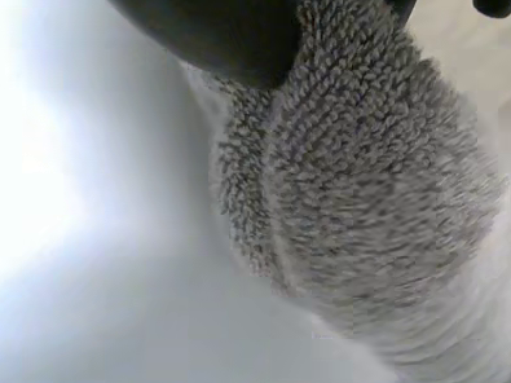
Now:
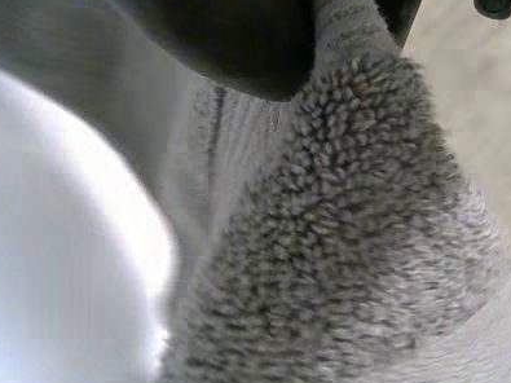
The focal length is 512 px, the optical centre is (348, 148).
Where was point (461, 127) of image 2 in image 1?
out of view
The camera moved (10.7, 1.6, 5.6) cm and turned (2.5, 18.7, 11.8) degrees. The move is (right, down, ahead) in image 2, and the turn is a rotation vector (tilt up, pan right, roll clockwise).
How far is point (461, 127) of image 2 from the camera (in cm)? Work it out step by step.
Same point in image 1: out of view, so can't triangulate
Estimated depth ≈ 60.8 cm
